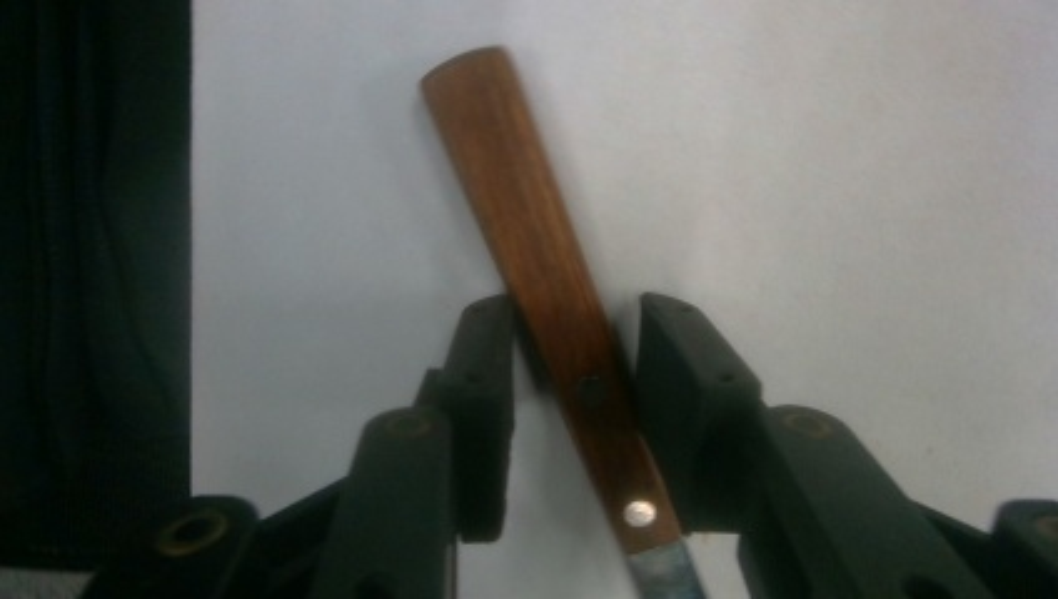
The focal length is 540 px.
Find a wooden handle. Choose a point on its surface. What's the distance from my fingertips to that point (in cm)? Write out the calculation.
Where the fingertips would meet: pixel (571, 331), depth ≈ 11.2 cm
Wooden handle: pixel (472, 88), depth ≈ 9.2 cm
Ahead = object depth − fingertip depth = 9.2 − 11.2 = -2.0 cm
Right of the fingertips ≈ -1.8 cm
Down from the fingertips ≈ -4.3 cm
Distance = √(ahead² + right² + down²) = √((-2.0)² + (-1.8)² + (-4.3)²) = 5.1 cm
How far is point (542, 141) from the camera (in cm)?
10.2
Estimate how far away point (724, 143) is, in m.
0.10
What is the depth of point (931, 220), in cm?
10.5
